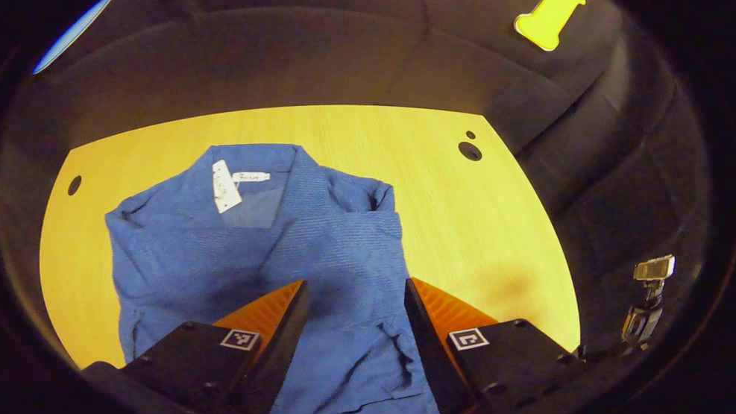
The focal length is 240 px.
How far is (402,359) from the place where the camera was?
237mm

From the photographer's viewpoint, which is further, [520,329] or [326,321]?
[326,321]

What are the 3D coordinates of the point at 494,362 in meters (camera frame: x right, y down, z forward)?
(0.043, 0.059, 0.055)

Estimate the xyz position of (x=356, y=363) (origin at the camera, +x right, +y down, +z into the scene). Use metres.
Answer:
(-0.010, 0.213, 0.228)

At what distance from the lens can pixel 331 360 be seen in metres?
0.223

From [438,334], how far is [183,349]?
101mm

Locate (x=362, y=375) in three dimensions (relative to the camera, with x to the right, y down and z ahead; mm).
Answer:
(-3, 229, 218)

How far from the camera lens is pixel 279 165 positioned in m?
0.333

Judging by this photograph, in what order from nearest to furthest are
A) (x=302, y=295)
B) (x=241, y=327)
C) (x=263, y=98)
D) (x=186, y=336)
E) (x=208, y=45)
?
(x=186, y=336)
(x=241, y=327)
(x=302, y=295)
(x=208, y=45)
(x=263, y=98)

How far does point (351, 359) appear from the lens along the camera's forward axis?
0.229 m

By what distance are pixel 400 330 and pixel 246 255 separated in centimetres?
21.5

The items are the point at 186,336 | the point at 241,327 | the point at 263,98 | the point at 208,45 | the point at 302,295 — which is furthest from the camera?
the point at 263,98

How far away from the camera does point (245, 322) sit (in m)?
0.088

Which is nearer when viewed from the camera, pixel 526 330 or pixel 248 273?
pixel 526 330

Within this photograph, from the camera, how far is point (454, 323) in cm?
9.2

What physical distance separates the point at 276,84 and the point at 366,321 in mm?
425

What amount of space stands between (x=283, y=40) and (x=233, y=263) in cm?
35.1

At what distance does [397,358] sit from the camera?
237 millimetres

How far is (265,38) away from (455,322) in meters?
0.405

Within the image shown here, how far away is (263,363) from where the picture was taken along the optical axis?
0.062 meters

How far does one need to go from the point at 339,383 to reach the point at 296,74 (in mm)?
501

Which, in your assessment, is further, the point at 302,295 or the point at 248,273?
the point at 248,273

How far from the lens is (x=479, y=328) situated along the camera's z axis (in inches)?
3.09
